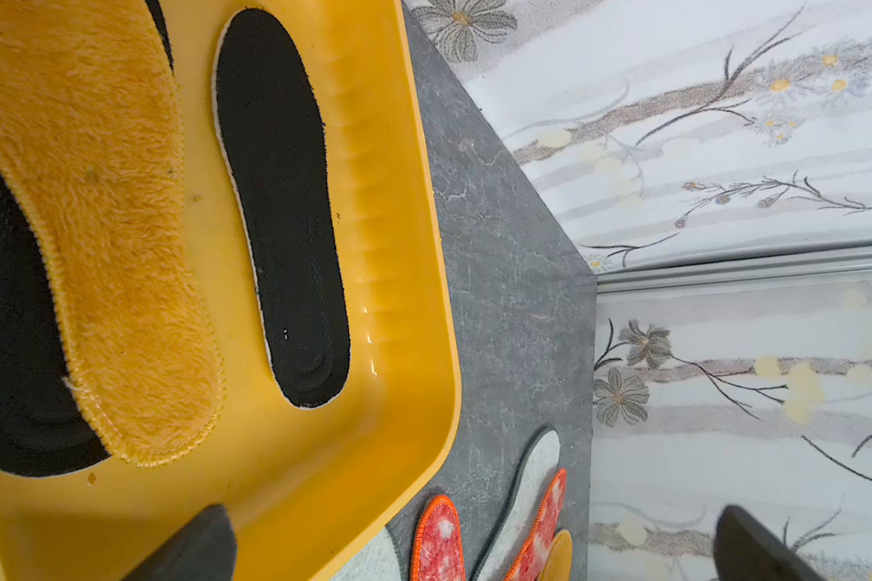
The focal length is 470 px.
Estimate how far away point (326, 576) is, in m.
0.23
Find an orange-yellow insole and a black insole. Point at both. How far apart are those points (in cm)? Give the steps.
Orange-yellow insole: pixel (56, 68), depth ≈ 19.0 cm
Black insole: pixel (269, 123), depth ≈ 28.7 cm
Difference across the image ≈ 4.4 cm
Depth difference = 28.7 - 19.0 = 9.7 cm
Straight-line distance = sqrt(difference across the image^2 + depth difference^2) = sqrt(4.4^2 + 9.7^2) = 10.7 cm
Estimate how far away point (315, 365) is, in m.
0.30
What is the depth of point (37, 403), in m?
0.18
